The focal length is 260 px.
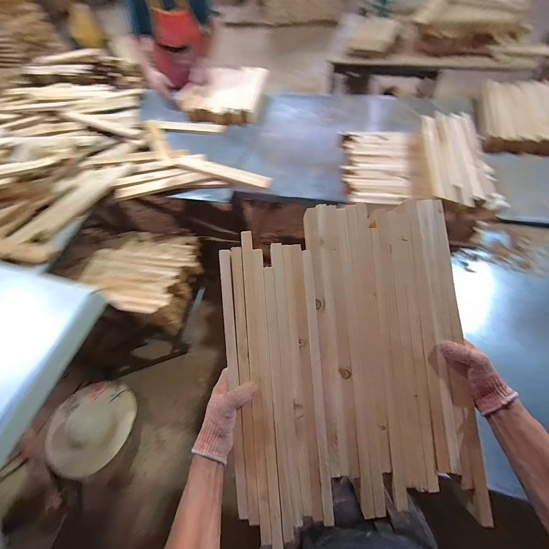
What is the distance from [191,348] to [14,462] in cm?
92.7

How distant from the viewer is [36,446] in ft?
3.870

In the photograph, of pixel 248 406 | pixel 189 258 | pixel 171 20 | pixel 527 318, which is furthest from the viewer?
pixel 171 20

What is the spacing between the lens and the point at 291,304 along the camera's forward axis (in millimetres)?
481

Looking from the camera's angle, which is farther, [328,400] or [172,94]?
[172,94]

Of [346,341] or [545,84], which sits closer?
[346,341]

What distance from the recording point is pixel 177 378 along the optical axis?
4.649 ft

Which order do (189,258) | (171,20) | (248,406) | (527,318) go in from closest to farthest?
(248,406), (527,318), (189,258), (171,20)

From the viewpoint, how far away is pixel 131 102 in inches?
65.59

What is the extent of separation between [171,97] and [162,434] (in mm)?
1905

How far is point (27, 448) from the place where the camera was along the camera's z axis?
3.864 ft

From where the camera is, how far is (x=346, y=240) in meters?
0.496

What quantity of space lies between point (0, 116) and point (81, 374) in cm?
162.3

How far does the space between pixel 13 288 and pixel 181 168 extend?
855 mm

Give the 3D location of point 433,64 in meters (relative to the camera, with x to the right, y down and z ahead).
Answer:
(1.021, -1.354, 1.732)

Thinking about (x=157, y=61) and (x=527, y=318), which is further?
(x=157, y=61)

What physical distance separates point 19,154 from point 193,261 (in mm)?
990

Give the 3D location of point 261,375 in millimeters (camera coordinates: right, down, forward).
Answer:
(-25, 188, 464)

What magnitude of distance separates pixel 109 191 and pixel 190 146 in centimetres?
49.9

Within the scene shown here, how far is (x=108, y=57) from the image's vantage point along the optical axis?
2.058m

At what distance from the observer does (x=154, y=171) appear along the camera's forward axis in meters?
1.304

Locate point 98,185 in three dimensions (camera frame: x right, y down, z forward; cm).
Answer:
(-86.2, -43.2, 124.7)

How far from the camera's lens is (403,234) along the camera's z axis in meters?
0.496
